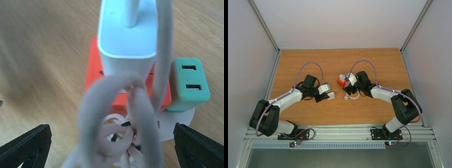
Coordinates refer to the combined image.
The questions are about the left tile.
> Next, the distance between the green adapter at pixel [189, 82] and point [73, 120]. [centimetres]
approx. 13.3 cm
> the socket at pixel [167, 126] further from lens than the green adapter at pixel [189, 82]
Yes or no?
yes
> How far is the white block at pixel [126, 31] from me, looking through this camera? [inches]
approx. 2.3 in
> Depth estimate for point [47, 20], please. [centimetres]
approx. 24.0 cm
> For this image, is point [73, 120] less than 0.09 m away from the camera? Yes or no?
no
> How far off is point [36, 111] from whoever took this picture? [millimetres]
approx. 175 mm
